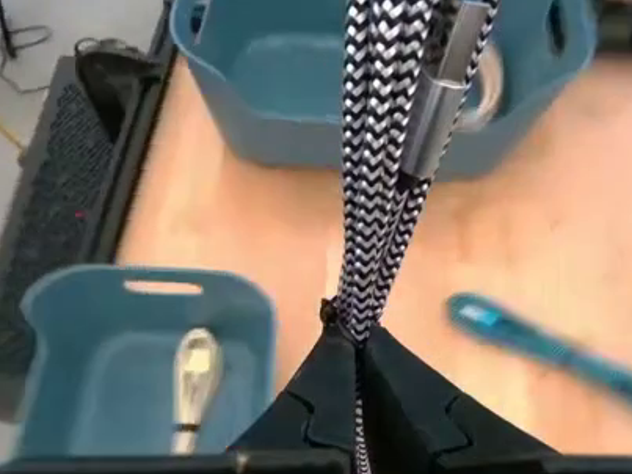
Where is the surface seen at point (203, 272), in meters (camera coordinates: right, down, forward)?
(-0.065, 0.021, 0.292)

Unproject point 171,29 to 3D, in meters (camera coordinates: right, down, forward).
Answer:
(-0.096, -0.138, 0.340)

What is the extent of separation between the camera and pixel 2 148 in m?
1.476

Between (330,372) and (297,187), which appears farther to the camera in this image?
(297,187)

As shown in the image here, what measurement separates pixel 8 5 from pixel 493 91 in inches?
75.83

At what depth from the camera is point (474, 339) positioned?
35.0 centimetres

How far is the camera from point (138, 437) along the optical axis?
31.1cm

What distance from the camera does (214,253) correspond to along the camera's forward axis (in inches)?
14.96

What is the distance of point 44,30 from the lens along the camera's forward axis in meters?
1.695

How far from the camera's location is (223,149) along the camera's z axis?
42.7cm

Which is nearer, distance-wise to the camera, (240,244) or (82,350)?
(82,350)

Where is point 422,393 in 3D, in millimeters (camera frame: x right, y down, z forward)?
(16, 23, 74)

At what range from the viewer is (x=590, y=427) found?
32.2 cm

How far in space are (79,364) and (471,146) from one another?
1.014 feet

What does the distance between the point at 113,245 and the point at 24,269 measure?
352 mm

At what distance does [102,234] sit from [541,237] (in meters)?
0.330

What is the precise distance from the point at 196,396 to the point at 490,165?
275mm

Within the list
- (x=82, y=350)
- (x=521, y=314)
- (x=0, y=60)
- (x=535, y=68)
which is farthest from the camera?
(x=0, y=60)

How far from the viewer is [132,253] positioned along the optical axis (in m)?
0.378

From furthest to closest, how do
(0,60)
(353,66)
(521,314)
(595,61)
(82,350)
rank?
(0,60)
(595,61)
(521,314)
(82,350)
(353,66)

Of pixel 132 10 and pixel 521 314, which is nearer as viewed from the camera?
pixel 521 314

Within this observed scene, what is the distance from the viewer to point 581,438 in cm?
31.8

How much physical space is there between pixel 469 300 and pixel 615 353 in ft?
0.338
